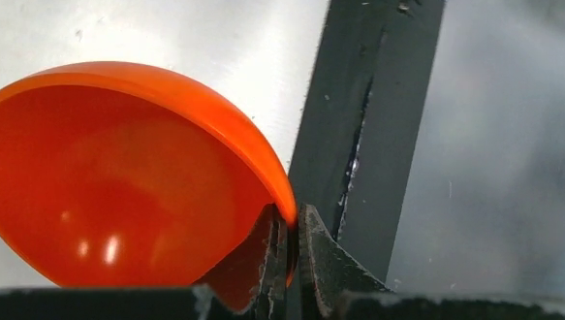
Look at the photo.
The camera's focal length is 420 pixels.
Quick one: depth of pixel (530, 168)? 494 mm
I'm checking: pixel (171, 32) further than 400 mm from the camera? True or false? False
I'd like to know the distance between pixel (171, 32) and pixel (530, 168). 439 mm
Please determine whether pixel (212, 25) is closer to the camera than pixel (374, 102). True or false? True
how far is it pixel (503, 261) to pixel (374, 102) 260 mm
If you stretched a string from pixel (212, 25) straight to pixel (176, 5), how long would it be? 28 mm
